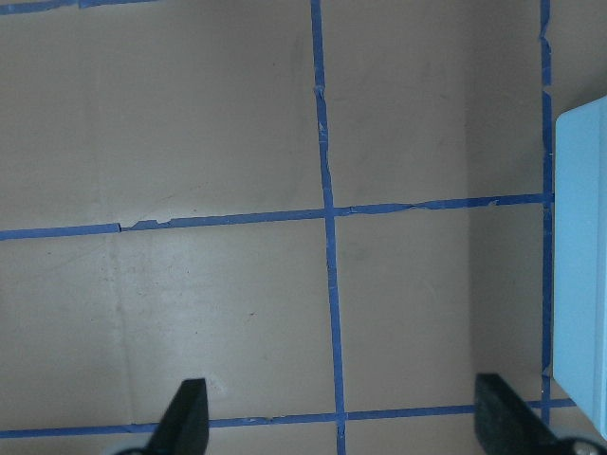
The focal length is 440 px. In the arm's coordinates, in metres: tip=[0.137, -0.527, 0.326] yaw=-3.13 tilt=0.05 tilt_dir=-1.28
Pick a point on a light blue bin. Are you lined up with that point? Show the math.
Light blue bin: at (580, 229)
Spot straight below the gripper: (321, 261)
Offset right in the image ≈ 0.255 m
Offset up in the image ≈ 0.034 m
Image right, in the arm's axes = (cos(yaw), sin(yaw)) = (cos(-3.13), sin(-3.13)) = (-1.000, -0.012)
Image up, in the arm's axes = (-sin(yaw), cos(yaw)) = (0.012, -1.000)
Move = offset right × image right + offset up × image up = 0.255 × (-1.000, -0.012) + 0.034 × (0.012, -1.000) = (-0.255, -0.037) m
Target = tip + move = (0.137, -0.527) + (-0.255, -0.037) = (-0.118, -0.564) m
Length of the move = √((-0.255)² + (-0.037)²) = 0.258 m
Lined up (within 0.02 m)? 0.258 ≥ 0.02, so no
